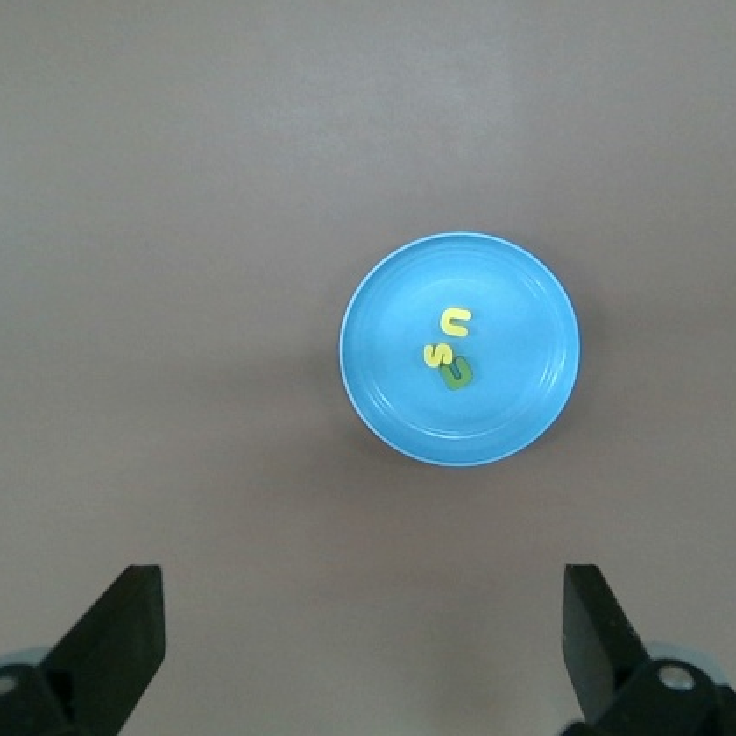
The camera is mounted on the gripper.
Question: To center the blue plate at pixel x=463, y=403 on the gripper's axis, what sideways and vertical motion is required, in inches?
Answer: Move the gripper 2.2 inches right and 1.7 inches down.

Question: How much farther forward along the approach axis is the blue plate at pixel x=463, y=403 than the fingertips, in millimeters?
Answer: Estimated 417 millimeters.

